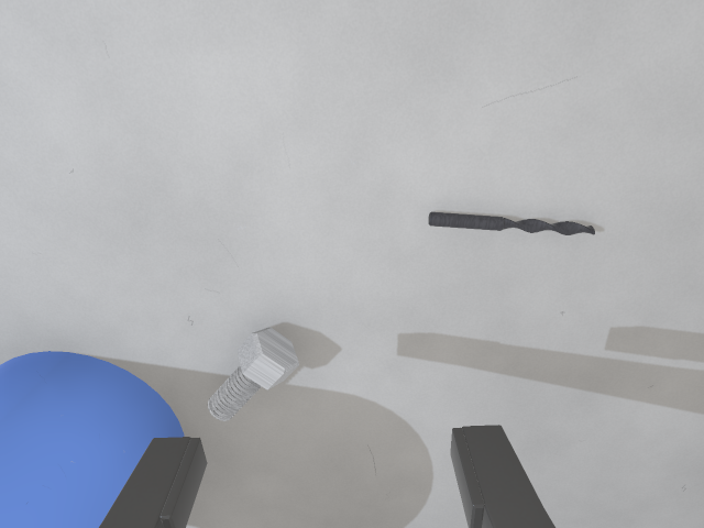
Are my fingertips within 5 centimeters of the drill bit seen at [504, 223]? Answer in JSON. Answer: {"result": false}
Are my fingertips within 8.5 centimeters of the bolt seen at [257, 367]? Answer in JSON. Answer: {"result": true}
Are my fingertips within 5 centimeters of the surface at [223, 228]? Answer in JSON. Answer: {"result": false}
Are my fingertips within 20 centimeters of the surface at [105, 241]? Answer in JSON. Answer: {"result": true}
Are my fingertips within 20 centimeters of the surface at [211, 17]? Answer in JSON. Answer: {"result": true}
